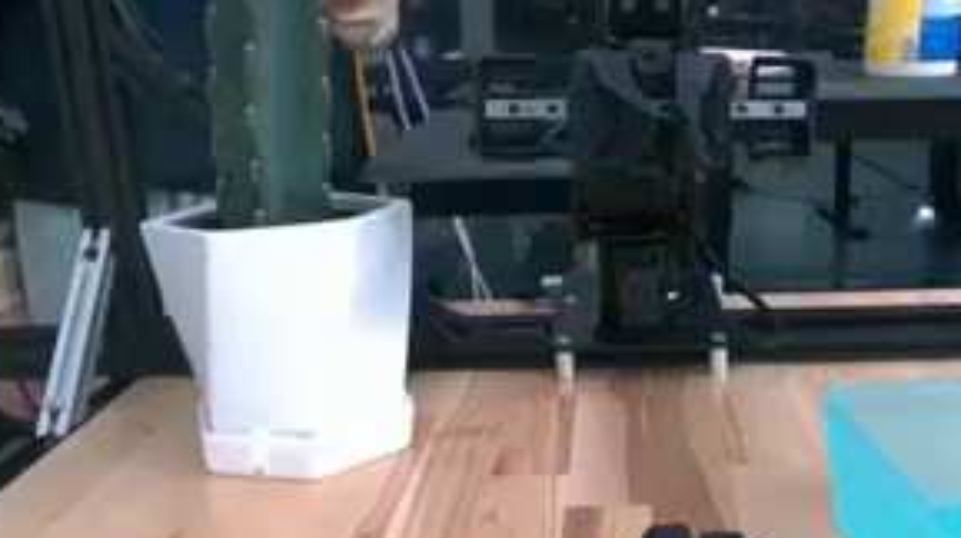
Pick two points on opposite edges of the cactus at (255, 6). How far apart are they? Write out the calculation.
True span ≈ 5.7 cm
Edges: (208, 7), (318, 5)
Span in pixels = √((318 − 208)² + (7 − 5)²) = 110 px
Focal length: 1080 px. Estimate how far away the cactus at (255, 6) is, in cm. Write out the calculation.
Distance from the camera = focal length × true span / span in pixels = 1080 × 5.7 / 110 = 56.0 cm
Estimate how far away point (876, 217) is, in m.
3.928
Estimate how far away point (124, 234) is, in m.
0.744
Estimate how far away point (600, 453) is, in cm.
63.5
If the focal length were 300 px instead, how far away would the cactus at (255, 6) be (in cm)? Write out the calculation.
Distance from the camera = focal length × true span / span in pixels = 300 × 5.7 / 110 = 15.5 cm
